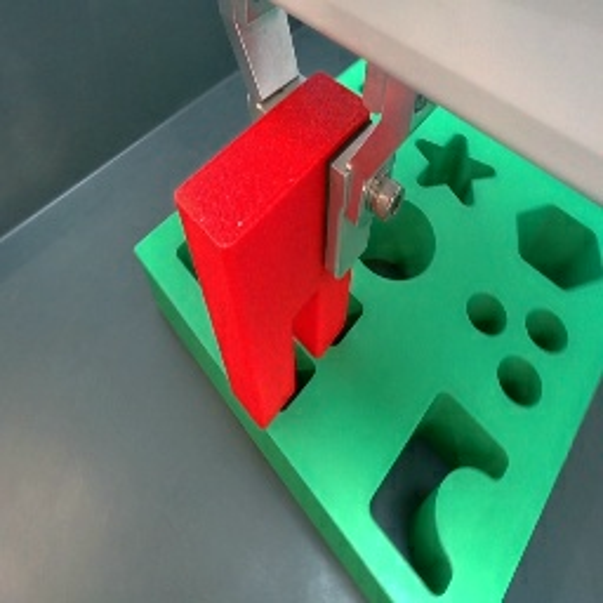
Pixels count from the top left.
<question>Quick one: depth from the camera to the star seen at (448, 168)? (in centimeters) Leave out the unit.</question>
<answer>28</answer>
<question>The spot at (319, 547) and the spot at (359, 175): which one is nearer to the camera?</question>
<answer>spot at (359, 175)</answer>
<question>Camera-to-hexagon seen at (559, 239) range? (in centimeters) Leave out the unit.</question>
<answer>25</answer>
